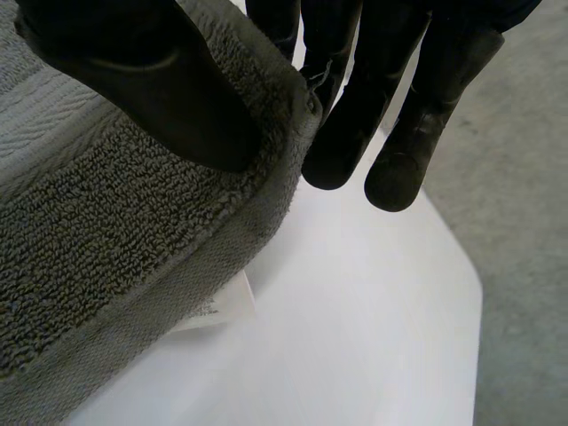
deeper object, the surface at (241, 338) vs the surface at (563, 130) = surface at (563, 130)
depth of the surface at (472, 198) (inches) = 21
the surface at (481, 177) z distance from camera (inches) = 21
Euclidean distance the surface at (276, 324) to the surface at (472, 198) (inches) = 17
the surface at (332, 387) distance to camera (inches) = 9
the surface at (507, 98) or the surface at (276, 324) in front = surface at (276, 324)
Euclidean distance the surface at (507, 98) to the surface at (241, 338) (inches) = 19
